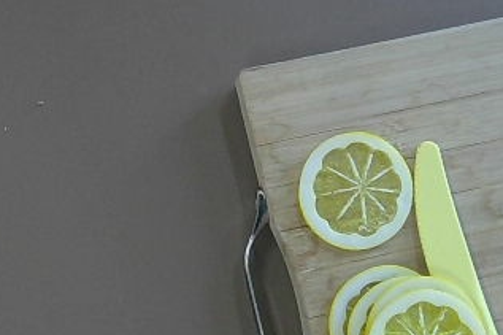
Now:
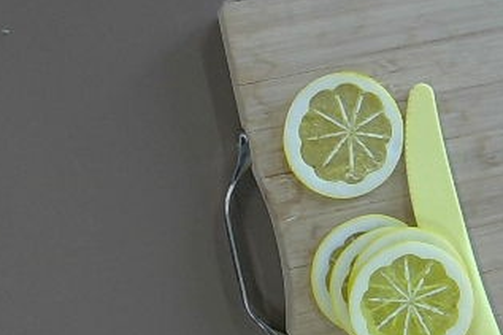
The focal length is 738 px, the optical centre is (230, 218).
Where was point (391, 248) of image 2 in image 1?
[405, 296]
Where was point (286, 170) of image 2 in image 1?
[302, 224]
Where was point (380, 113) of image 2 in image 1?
[389, 169]
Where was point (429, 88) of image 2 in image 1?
[435, 145]
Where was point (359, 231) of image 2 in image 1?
[374, 280]
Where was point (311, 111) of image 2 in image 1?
[325, 169]
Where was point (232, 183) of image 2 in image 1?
[251, 237]
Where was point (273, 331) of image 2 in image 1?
out of view
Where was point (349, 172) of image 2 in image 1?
[362, 225]
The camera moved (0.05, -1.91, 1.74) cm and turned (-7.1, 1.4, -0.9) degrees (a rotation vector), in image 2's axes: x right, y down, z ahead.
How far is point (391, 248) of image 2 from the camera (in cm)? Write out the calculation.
Match in image 1: (405, 296)
Lens distortion: small
Corrected for the turn = (405, 296) rotated by (7.1, -1.4, 0.9) degrees = (385, 207)
Parallax in y = 207 - 248 = -41 px
Pixels from centre = 207 - 218 = -11 px
Depth = (focal length × move down - pixels from centre × move ahead) / parallax = (738 × (-1.91) - (-11) × 1.74) / (-41) = (-1409.58 - (-19.14)) / (-41) = -1390.44 / (-41) = 33.9 cm
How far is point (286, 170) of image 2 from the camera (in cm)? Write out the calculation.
Match in image 1: (302, 224)
Lens distortion: small
Corrected for the turn = (302, 224) rotated by (7.1, -1.4, 0.9) degrees = (285, 133)
Parallax in y = 133 - 170 = -37 px
Pixels from centre = 133 - 218 = -85 px
Depth = (focal length × move down - pixels from centre × move ahead) / parallax = (738 × (-1.91) - (-85) × 1.74) / (-37) = (-1409.58 - (-147.9)) / (-37) = -1261.68 / (-37) = 34.1 cm
